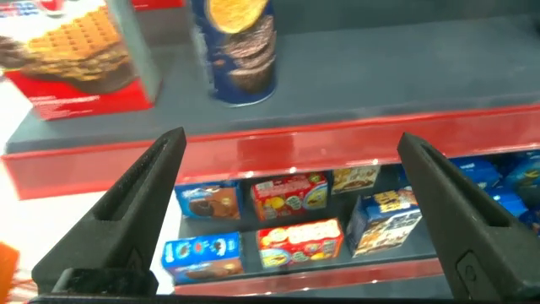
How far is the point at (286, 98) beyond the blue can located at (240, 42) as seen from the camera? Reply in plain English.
The difference in camera distance, the point at (286, 98) minus the blue can located at (240, 42), is 4.0 cm.
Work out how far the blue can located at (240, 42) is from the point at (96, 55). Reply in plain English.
The segment joining the blue can located at (240, 42) and the point at (96, 55) has a length of 10.3 cm.
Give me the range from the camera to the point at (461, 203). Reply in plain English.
The camera is separated from the point at (461, 203) by 8.6 cm.
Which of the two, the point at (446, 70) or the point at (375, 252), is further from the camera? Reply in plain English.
As for the point at (446, 70) and the point at (375, 252), the farther away is the point at (375, 252).
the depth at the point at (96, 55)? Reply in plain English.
The point at (96, 55) lies at roughly 19.4 cm from the camera.
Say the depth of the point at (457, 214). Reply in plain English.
Along the camera's viewing axis, the point at (457, 214) is 8.6 cm out.
